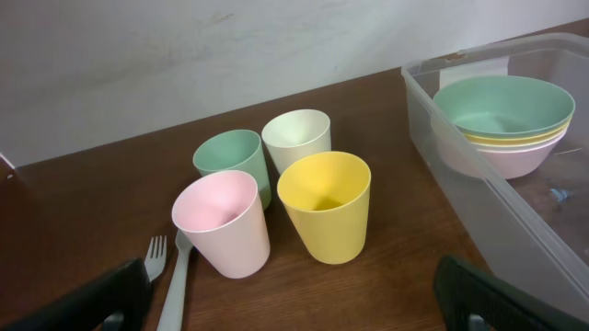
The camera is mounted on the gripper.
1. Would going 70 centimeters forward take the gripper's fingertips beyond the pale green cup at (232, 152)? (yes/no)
yes
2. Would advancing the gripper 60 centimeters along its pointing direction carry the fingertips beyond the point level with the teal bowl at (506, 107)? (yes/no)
yes
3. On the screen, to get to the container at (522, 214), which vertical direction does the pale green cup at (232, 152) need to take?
down
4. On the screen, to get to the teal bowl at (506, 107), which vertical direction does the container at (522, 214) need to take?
up
